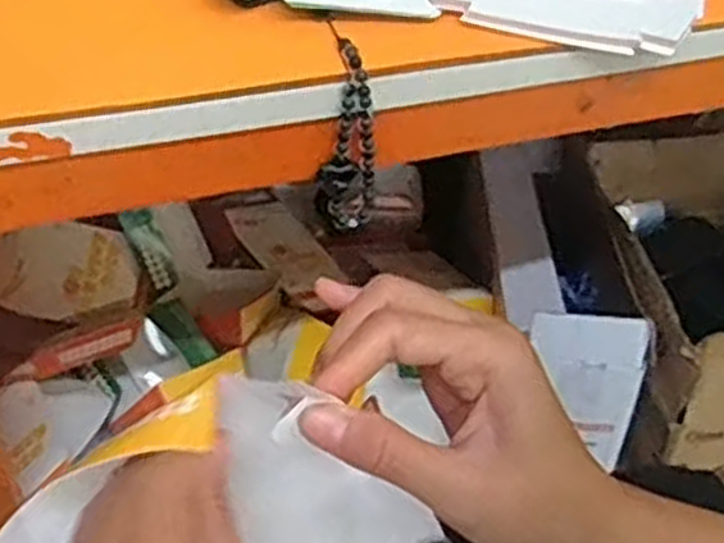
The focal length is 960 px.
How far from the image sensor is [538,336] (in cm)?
98.9

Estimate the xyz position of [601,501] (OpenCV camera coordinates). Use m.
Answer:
(0.082, 0.078, 0.333)

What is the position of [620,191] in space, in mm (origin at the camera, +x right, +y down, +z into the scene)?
(342, -106, 1246)

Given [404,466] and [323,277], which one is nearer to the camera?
[404,466]

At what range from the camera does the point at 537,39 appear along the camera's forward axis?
573mm

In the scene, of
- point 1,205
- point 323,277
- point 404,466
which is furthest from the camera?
point 323,277

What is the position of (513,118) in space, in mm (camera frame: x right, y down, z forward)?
(98, -99, 610)

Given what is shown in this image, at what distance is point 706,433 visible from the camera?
104.3 cm

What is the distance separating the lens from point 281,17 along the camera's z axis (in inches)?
22.15

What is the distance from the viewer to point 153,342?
1.001m

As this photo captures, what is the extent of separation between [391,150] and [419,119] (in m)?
0.027

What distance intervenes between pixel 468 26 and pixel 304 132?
12.1cm

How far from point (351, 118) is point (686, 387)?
24.19 inches

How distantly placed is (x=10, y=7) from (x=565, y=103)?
34.1 centimetres

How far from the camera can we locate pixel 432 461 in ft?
1.005

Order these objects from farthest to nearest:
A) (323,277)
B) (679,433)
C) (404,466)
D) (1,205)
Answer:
(323,277) > (679,433) > (1,205) > (404,466)

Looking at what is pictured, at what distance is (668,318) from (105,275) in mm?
608

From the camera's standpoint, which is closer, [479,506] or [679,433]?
[479,506]

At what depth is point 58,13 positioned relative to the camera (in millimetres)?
555

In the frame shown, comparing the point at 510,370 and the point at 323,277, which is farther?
the point at 323,277

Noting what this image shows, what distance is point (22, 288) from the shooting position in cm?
105.6

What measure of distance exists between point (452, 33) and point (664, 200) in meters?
0.760

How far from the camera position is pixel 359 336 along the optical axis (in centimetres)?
31.8
